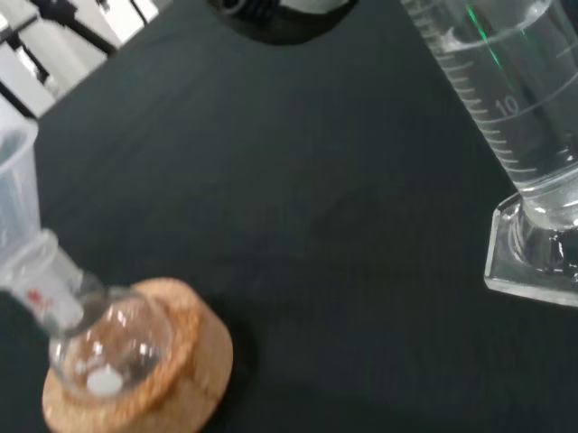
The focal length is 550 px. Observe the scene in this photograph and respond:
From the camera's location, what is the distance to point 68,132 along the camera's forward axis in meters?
0.587

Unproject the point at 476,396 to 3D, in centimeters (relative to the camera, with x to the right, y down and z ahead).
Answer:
(6.2, 6.1, 18.8)

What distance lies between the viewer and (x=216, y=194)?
36.0cm

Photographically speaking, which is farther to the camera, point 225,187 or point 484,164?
point 225,187

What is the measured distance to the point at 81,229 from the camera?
406 mm

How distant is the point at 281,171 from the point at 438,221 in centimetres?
12.0

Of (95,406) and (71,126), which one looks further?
(71,126)

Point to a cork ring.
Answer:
[154,379]

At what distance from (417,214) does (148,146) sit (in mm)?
276

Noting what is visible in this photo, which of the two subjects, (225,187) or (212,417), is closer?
(212,417)

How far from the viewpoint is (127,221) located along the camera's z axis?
38.5 cm

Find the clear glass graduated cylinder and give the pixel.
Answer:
(506, 117)

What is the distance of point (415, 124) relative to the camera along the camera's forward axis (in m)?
0.318

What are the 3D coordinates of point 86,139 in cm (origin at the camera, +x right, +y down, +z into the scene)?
(-20.2, -7.7, 54.6)

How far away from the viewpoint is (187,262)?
0.317 metres

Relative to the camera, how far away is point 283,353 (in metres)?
0.238

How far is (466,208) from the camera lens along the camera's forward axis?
0.253 meters

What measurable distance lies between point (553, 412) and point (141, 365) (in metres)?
0.145

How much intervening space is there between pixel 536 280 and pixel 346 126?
0.173 m

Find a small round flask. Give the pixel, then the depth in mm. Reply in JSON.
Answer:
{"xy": [99, 342], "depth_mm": 211}
